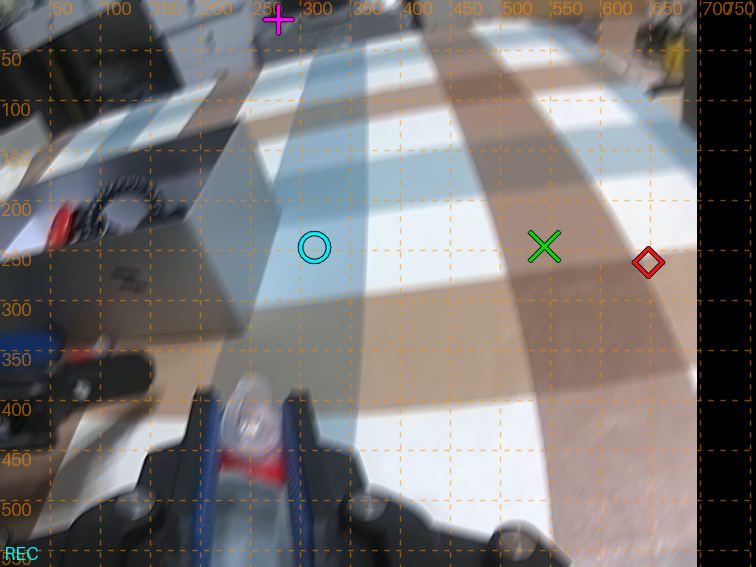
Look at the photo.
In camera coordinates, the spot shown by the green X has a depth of 0.214 metres.
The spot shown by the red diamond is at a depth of 0.190 metres.
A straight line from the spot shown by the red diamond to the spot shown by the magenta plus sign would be 1.400 metres long.
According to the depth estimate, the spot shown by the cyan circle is 0.253 metres from the camera.
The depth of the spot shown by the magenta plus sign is 1.309 metres.
